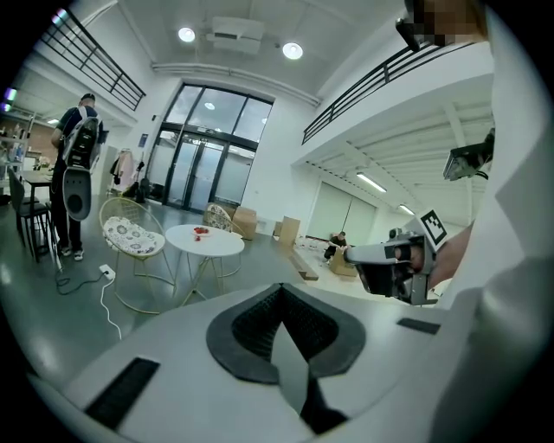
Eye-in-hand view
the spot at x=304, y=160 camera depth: 3587 mm
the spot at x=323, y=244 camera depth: 4795 mm
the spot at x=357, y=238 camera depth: 5557 mm
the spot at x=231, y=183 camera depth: 4007 mm
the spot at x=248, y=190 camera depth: 3916 mm
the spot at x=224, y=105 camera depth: 3378 mm
